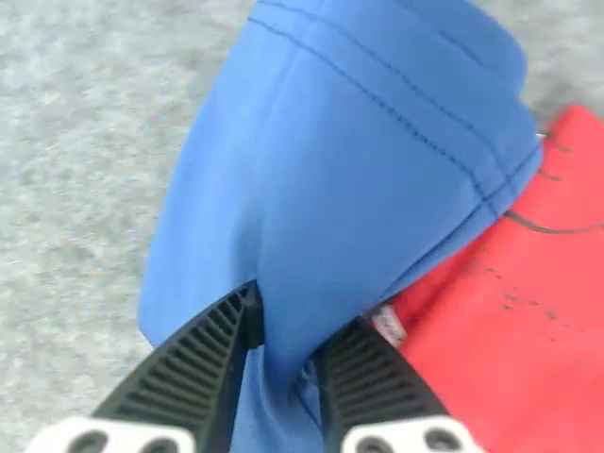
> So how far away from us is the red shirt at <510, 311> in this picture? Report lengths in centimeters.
21.0 centimetres.
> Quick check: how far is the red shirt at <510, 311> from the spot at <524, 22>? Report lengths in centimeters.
15.6 centimetres.
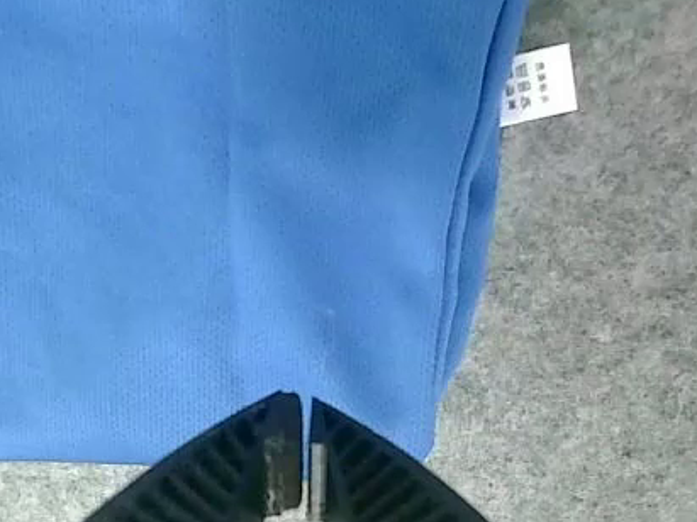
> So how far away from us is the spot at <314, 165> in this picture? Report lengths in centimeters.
15.9 centimetres.
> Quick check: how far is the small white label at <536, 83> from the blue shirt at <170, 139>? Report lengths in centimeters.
7.8 centimetres.
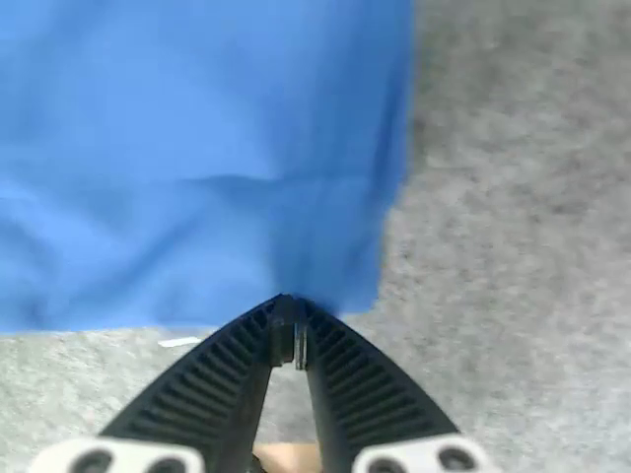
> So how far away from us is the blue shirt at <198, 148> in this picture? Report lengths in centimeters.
14.3 centimetres.
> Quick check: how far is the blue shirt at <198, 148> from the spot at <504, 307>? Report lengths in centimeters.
13.2 centimetres.
